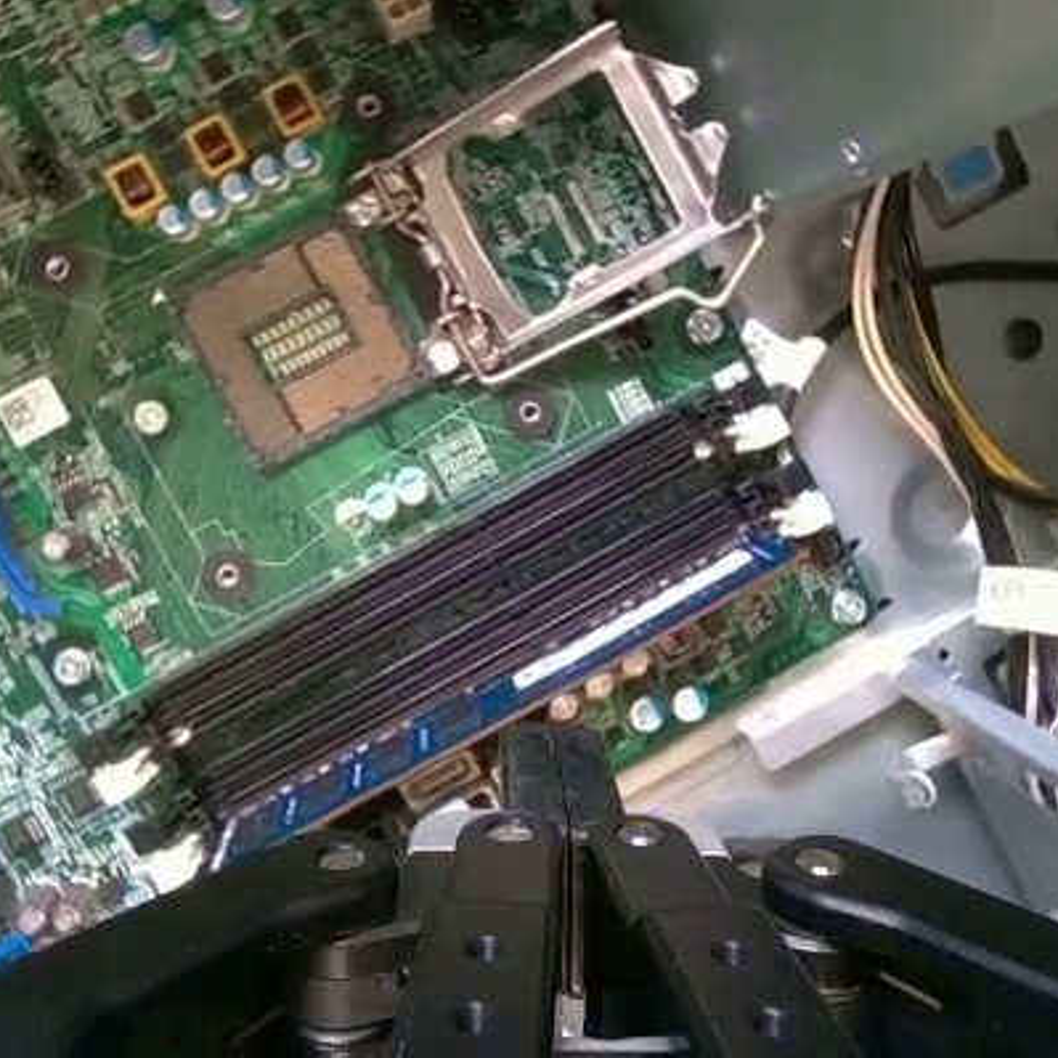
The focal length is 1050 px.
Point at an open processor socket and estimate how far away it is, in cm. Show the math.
Position in the image: (306, 340)
Endpoints: (257, 261), (344, 425)
Span in the image = √((344 − 257)² + (425 − 261)²) = 186 px
Actual span ≈ 4.0 cm
Distance = focal length × actual span / span in the image = 1050 × 4.0 / 186 = 22.6 cm
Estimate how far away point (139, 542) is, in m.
0.228
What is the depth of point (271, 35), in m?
0.225
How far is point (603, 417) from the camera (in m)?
0.234
